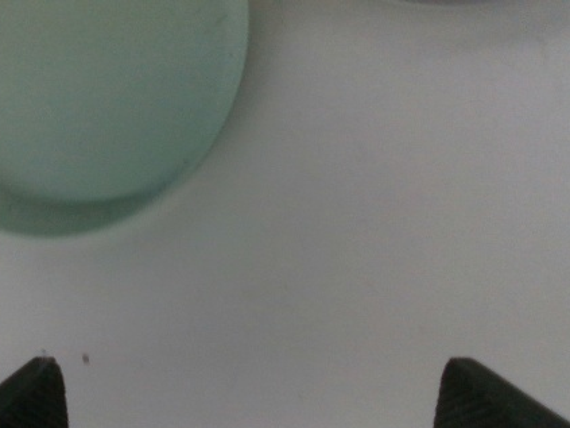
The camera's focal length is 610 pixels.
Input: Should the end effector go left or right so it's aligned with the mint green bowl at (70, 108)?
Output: left
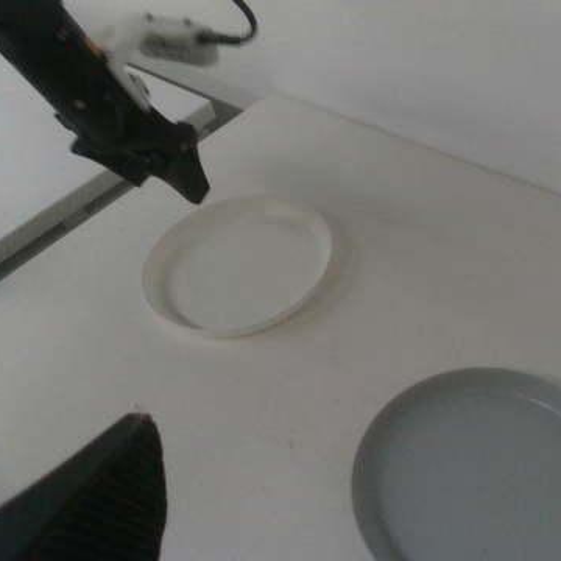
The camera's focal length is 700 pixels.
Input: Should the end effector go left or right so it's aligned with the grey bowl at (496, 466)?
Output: right
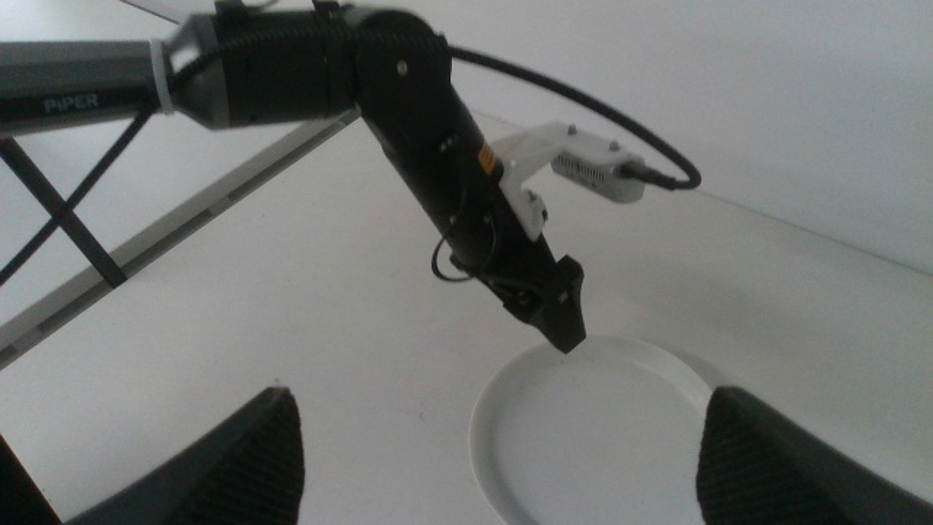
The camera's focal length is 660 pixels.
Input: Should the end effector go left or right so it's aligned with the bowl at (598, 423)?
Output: right
